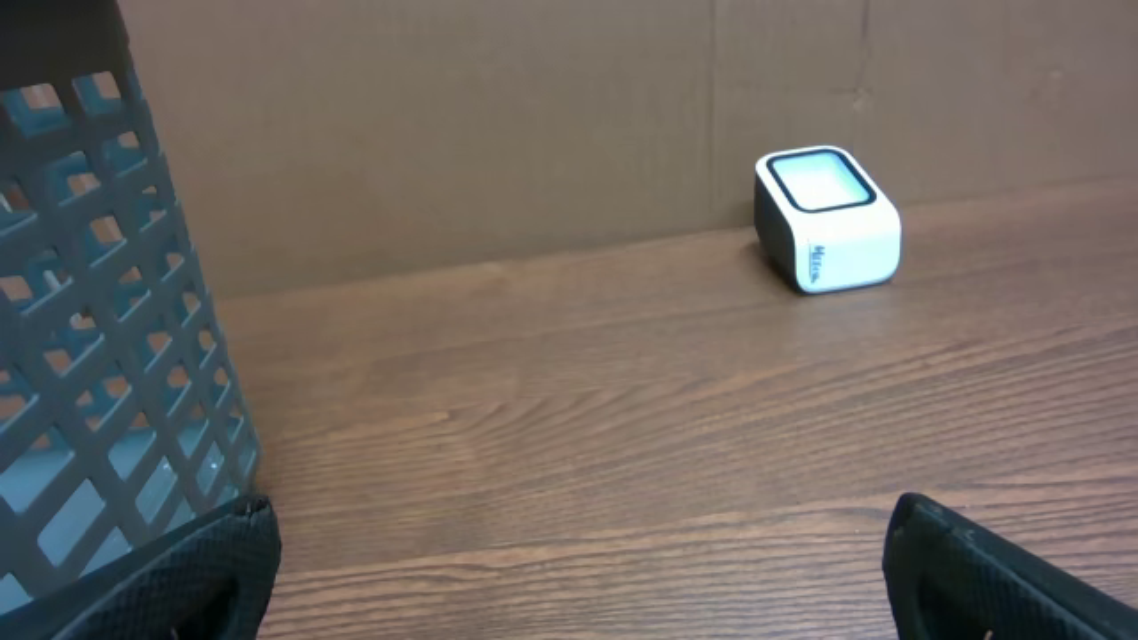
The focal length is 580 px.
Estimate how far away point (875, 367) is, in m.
0.39
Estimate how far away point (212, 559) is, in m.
0.08
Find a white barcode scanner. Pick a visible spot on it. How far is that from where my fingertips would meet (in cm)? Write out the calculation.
Where the fingertips would meet: at (566, 526), depth ≈ 9.5 cm
White barcode scanner: at (827, 217), depth ≈ 46.7 cm
Forward = object depth - fingertip depth = 46.7 - 9.5 = 37.2 cm
Right of the fingertips ≈ 20.8 cm
Down from the fingertips ≈ -11.9 cm
Straight-line distance = √(forward² + right² + down²) = √(37.2² + 20.8² + (-11.9)²) = 44.3 cm
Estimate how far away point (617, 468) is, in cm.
34.1
